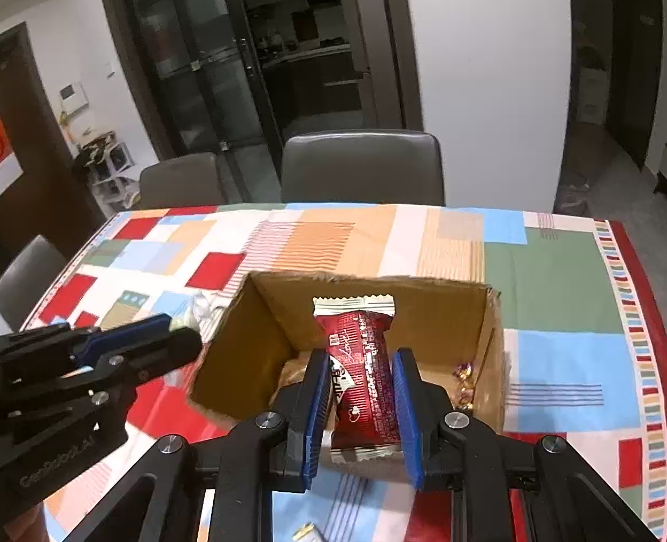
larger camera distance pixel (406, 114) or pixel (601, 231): pixel (406, 114)
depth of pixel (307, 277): 30.5 centimetres
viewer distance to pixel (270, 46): 302.5 centimetres
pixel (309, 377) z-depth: 10.3 centimetres
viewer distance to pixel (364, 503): 27.3 centimetres
